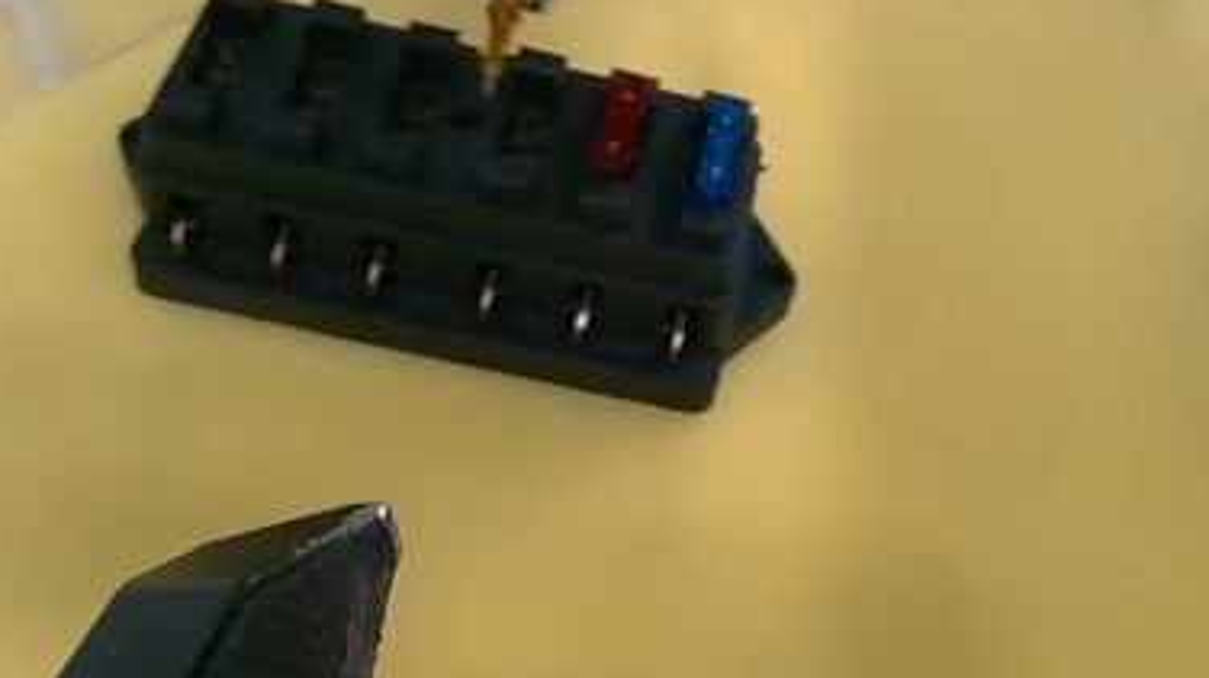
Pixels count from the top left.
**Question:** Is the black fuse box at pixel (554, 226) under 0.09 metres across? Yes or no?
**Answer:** yes

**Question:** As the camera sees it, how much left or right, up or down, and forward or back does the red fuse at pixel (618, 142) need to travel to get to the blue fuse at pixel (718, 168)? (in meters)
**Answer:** 0.014 to the right; 0.003 down; 0.002 forward

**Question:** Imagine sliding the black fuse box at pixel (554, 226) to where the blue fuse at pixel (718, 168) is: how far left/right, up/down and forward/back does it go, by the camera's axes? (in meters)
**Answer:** 0.024 to the right; 0.009 up; 0.003 forward

